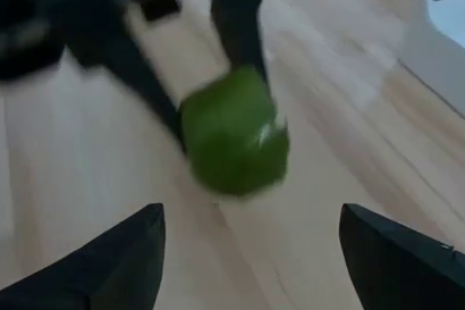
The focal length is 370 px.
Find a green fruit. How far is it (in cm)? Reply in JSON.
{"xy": [234, 131], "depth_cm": 13.5}
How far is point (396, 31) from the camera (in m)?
0.428
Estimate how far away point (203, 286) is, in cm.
23.1
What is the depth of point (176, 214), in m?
0.266
